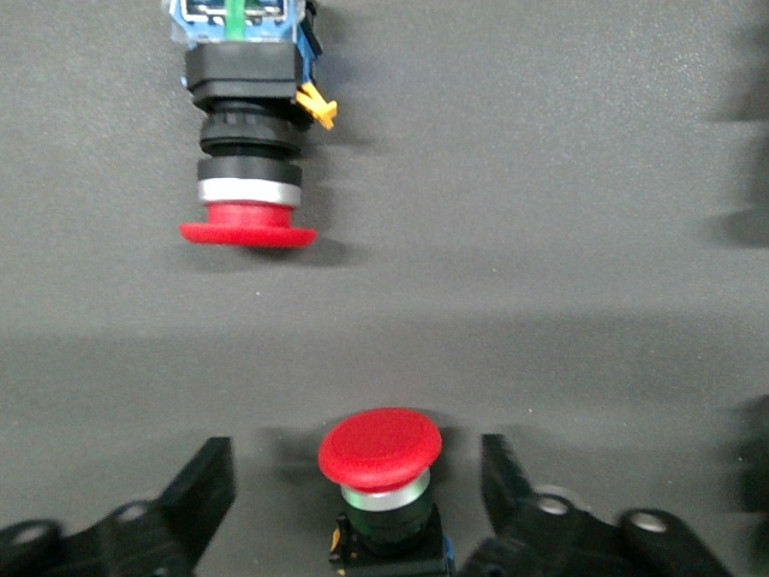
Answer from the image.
> Teleop here, how wide is the red-capped button seen at x=380, y=450 so I can set the jaws?
3.8 centimeters
